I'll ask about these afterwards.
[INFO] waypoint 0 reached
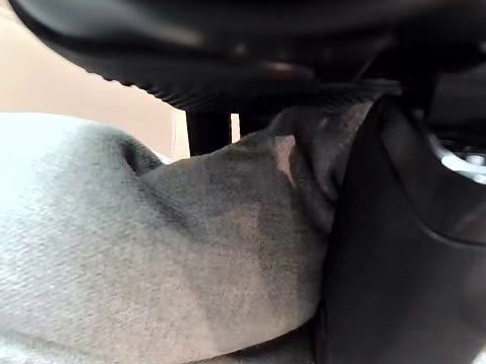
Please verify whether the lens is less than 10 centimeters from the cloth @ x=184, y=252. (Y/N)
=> Y
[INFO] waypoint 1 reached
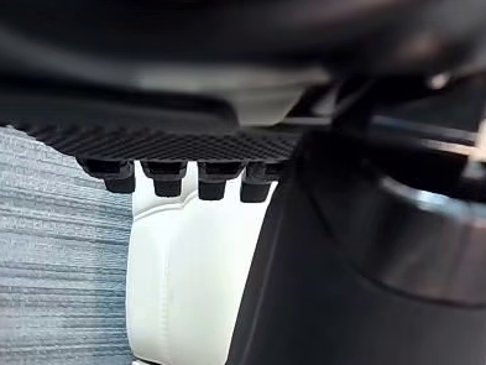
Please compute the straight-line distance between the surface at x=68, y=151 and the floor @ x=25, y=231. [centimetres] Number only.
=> 60.0
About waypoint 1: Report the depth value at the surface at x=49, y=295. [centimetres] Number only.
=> 58.4
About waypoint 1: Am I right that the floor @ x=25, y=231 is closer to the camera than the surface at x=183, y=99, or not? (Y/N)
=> N
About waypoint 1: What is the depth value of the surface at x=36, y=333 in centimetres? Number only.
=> 56.2
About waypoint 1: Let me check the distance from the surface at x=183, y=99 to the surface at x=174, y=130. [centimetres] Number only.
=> 0.9
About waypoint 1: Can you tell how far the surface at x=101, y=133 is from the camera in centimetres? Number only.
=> 7.1
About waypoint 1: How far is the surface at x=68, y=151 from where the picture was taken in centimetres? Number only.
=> 8.1
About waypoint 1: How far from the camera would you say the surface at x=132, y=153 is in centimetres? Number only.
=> 8.2
